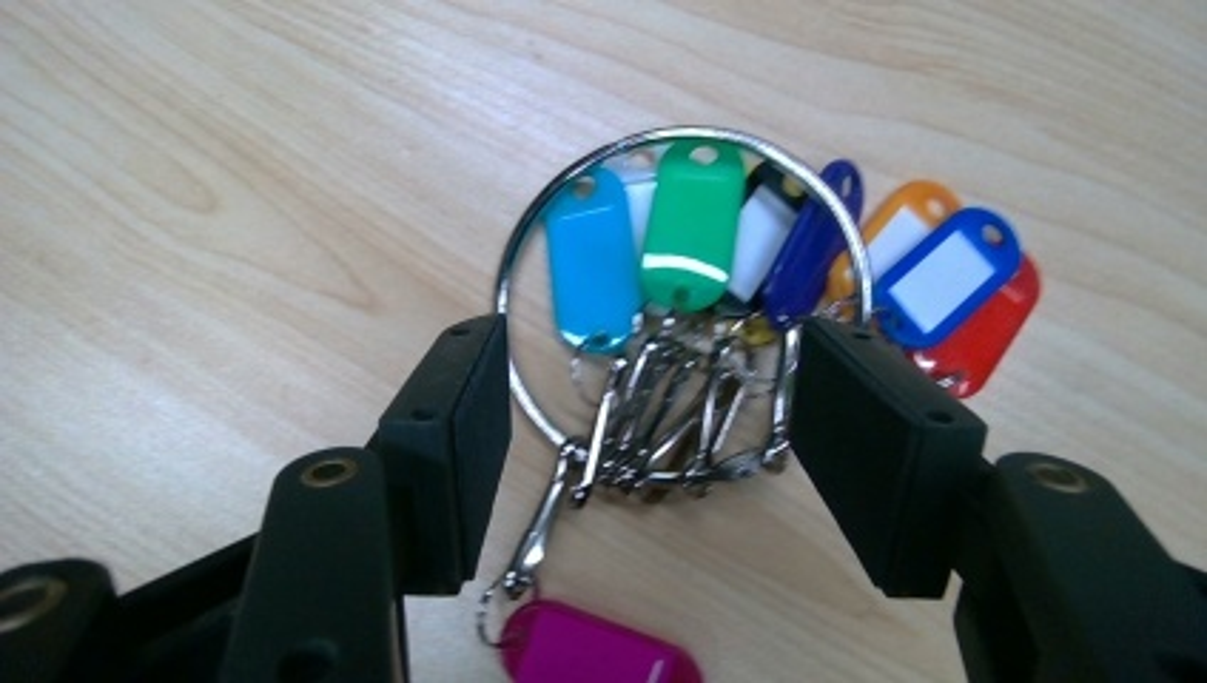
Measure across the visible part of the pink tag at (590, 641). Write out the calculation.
True size ≈ 3.6 cm
Edges: (502, 641), (661, 641)
Size in pixels = 661 − 502 = 159 px
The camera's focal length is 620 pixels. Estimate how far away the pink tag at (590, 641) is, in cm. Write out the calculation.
Depth = focal length × true size / size in pixels = 620 × 3.6 / 159 = 14.0 cm
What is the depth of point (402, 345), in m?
0.152
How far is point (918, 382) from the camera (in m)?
0.081
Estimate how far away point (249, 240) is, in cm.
15.4
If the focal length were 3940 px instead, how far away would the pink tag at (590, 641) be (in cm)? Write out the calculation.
Depth = focal length × true size / size in pixels = 3940 × 3.6 / 159 = 89.2 cm
